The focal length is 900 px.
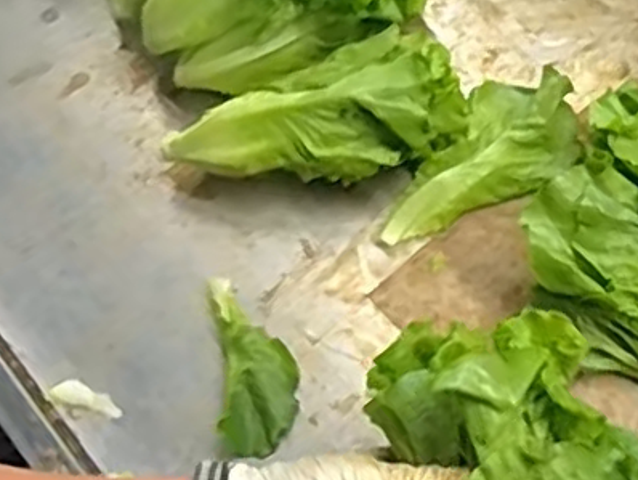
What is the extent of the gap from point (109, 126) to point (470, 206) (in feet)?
0.767

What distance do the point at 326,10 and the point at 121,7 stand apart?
13.9 centimetres

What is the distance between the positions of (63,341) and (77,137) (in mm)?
133

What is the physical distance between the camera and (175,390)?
1.668 feet

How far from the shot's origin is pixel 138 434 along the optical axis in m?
0.503

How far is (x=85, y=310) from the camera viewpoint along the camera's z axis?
53.8 centimetres

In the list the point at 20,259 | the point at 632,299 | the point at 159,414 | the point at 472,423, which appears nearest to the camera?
the point at 472,423

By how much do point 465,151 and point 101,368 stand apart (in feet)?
0.799

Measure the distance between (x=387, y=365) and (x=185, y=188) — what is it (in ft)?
0.705

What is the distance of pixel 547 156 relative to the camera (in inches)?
20.86

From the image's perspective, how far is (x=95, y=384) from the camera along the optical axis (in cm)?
52.0

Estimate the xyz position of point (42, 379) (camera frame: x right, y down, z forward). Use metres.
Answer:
(-0.151, 0.077, 0.522)

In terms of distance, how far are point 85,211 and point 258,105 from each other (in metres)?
0.129

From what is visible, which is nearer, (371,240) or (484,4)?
(371,240)

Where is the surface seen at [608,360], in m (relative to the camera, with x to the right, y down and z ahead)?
(0.158, 0.066, 0.474)

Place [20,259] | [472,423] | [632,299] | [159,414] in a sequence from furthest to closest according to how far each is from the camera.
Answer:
[20,259]
[159,414]
[632,299]
[472,423]

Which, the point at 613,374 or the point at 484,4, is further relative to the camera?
the point at 484,4

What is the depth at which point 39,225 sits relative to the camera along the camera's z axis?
56.1cm

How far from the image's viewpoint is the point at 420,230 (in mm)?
523

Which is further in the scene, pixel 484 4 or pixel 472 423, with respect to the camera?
pixel 484 4

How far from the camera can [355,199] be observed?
54.7 cm

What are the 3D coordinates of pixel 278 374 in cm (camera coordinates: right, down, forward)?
(-2.1, 7.4, 49.8)

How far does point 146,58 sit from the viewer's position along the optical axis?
1.958 feet
